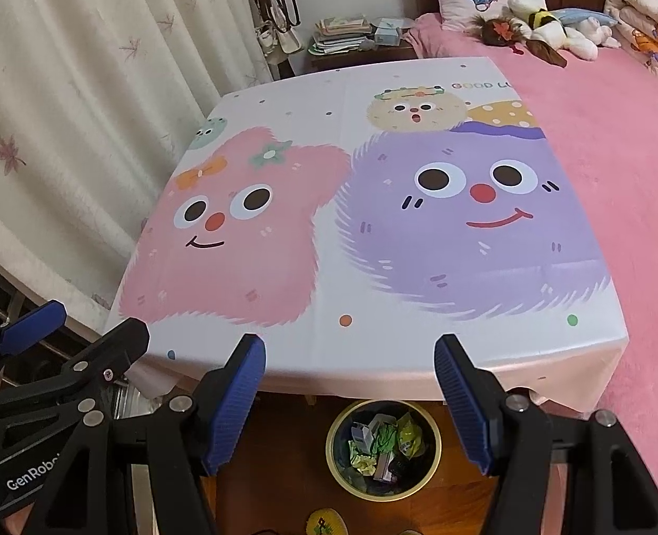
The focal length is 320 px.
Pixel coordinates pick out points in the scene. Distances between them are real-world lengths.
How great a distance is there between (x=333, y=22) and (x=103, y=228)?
1.28m

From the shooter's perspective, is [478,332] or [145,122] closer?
[478,332]

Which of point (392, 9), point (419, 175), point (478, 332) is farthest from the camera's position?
point (392, 9)

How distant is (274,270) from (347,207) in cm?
11.7

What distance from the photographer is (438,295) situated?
30.1 cm

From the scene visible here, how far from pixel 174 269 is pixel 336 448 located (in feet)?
1.61

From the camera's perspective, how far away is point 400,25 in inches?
42.56

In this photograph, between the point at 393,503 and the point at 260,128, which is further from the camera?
the point at 393,503

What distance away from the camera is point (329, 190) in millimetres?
416

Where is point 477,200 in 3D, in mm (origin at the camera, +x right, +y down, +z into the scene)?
(175, -78, 347)

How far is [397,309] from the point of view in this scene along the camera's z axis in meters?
0.30

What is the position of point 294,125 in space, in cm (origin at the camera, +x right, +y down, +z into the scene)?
(-6.5, -25.0, 53.1)

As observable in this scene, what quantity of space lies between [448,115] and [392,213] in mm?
229

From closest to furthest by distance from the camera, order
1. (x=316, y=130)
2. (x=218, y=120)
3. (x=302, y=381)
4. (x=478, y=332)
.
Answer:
(x=478, y=332), (x=302, y=381), (x=316, y=130), (x=218, y=120)

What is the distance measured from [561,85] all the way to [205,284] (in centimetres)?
104.3

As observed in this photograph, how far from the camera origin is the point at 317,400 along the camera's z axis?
34.34 inches

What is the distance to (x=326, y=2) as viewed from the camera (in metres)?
1.15

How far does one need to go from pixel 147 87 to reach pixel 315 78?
14.92 inches

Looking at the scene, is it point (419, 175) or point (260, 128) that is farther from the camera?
point (260, 128)

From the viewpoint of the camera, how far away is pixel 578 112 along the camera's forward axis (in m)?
0.58

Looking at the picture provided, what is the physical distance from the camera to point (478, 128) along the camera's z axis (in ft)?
1.36

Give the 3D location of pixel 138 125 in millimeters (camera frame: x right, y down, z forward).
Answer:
(-402, -285, 534)

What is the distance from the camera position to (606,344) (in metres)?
0.22
